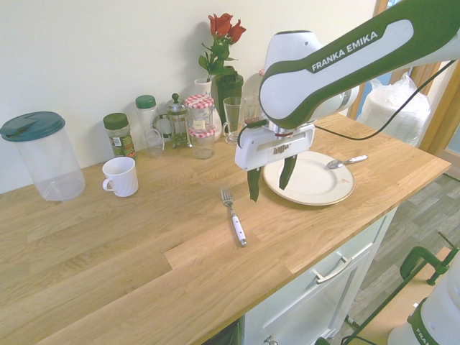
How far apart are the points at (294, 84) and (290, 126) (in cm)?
6.6
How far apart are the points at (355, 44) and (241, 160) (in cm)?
29.3
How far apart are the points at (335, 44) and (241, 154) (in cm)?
26.6
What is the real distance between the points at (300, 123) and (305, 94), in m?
0.05
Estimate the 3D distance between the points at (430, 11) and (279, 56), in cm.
24.2
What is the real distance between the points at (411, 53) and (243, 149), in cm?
31.2
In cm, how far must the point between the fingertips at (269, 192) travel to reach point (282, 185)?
4.1
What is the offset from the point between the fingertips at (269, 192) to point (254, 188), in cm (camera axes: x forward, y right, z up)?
-4.4, -4.0, 1.1
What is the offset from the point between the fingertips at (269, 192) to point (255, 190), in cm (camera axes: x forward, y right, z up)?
-4.8, -3.7, 0.8
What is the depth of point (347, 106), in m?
0.47
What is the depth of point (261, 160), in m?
0.58
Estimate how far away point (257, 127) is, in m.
0.55
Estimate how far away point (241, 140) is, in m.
0.54
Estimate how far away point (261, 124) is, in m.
0.55
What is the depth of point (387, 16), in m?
0.29
